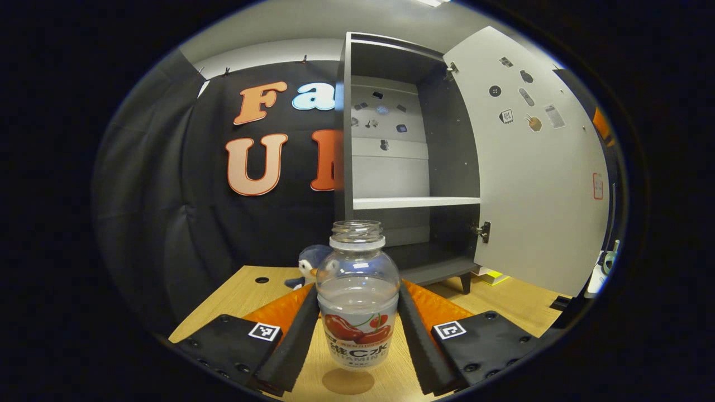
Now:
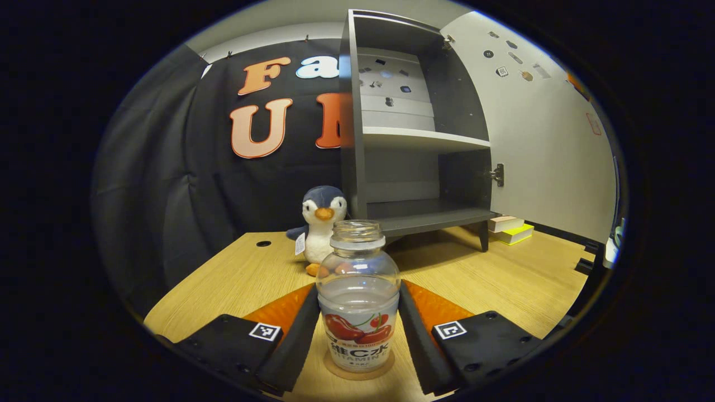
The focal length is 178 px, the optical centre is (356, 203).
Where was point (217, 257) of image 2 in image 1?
[219, 292]
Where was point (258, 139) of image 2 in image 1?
[254, 177]
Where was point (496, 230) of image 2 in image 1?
[480, 273]
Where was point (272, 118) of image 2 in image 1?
[267, 154]
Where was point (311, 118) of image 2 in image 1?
[306, 156]
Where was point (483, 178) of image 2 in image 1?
[470, 232]
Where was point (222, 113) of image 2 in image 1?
[218, 141]
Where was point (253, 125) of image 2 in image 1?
[249, 161]
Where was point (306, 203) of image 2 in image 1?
[302, 262]
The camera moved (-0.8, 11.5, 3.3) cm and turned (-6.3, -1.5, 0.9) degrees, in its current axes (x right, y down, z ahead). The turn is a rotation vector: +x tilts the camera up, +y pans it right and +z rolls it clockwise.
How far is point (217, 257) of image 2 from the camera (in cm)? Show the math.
Match in image 1: (219, 292)
Lens distortion: too large to triangulate
Estimated depth ≈ 42.7 cm
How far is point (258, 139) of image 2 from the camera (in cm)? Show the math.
Match in image 1: (254, 177)
Lens distortion: too large to triangulate
Estimated depth ≈ 66.6 cm
